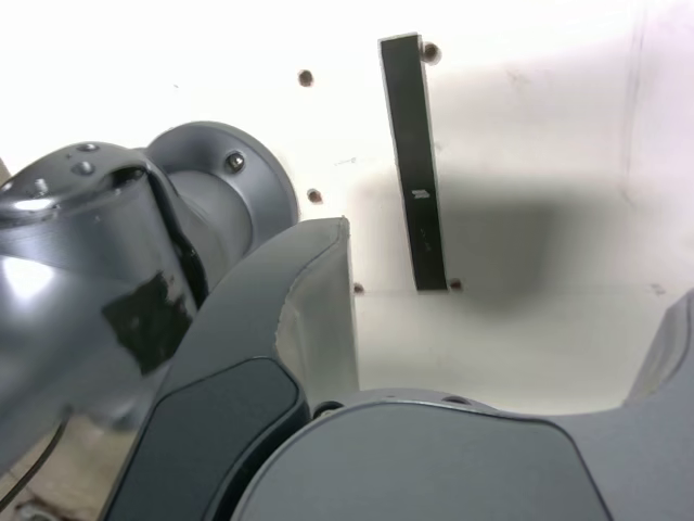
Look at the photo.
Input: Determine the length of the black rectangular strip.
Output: 14.6 cm
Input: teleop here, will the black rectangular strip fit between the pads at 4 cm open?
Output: Yes
